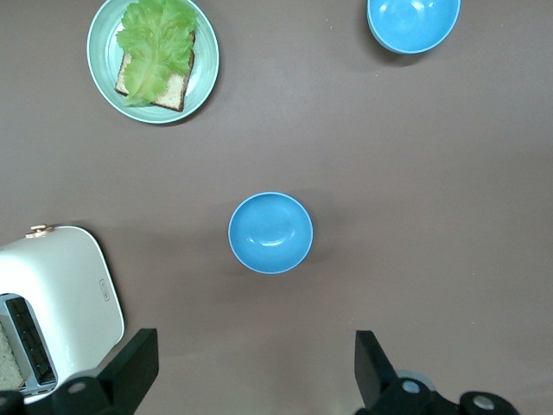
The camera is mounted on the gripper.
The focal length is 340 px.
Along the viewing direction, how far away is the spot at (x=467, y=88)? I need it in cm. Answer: Its depth is about 55.1 centimetres.
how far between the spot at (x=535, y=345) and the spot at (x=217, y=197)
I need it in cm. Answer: It comes to 66.8 centimetres.
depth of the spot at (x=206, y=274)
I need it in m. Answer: Estimated at 0.600 metres.
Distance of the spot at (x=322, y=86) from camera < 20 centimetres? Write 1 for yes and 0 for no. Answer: 0
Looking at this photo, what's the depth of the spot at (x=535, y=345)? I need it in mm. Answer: Approximately 642 millimetres.
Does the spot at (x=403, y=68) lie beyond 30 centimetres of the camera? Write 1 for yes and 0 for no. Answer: 1
